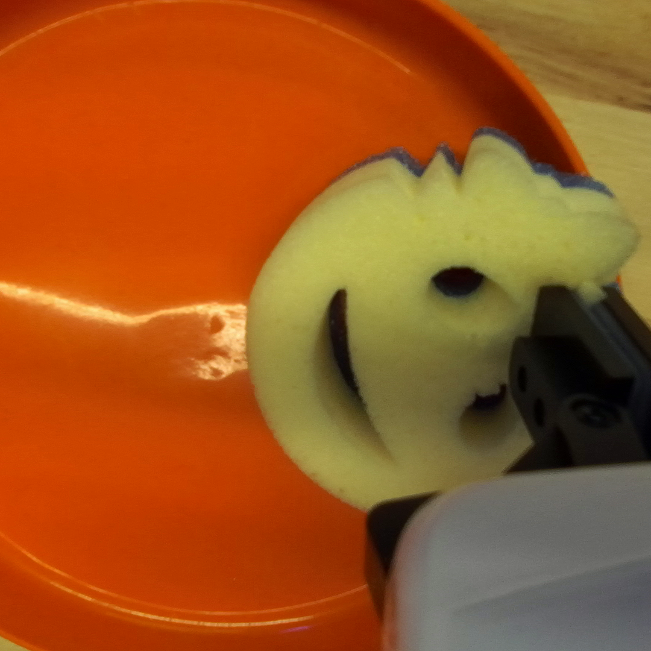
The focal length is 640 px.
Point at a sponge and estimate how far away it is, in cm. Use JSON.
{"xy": [392, 253], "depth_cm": 15.2}
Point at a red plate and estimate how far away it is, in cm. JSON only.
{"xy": [53, 434], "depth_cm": 22.3}
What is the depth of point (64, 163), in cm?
18.9
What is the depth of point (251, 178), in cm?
19.1
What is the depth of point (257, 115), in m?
0.18
